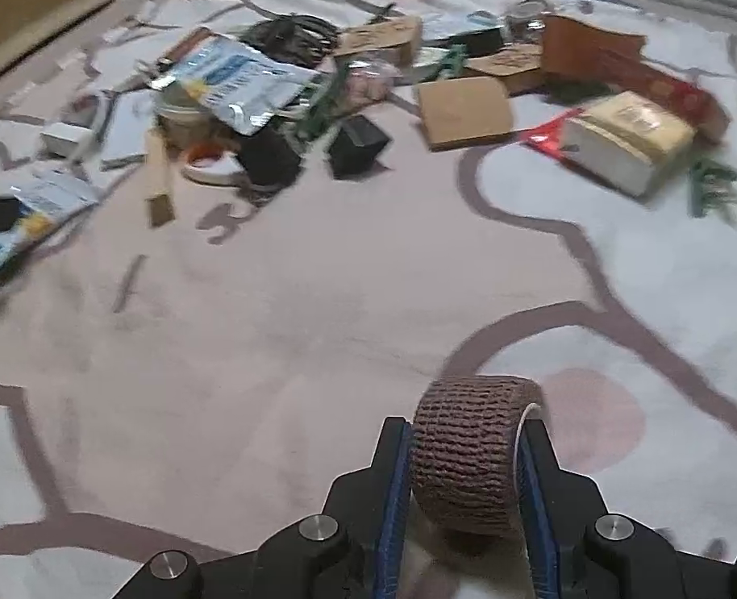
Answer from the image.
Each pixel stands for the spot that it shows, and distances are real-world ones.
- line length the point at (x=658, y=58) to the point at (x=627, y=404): 36.8 cm.
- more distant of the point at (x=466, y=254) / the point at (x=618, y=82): The point at (x=618, y=82).
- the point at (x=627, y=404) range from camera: 14.7 cm.
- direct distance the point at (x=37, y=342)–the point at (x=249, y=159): 13.9 cm.
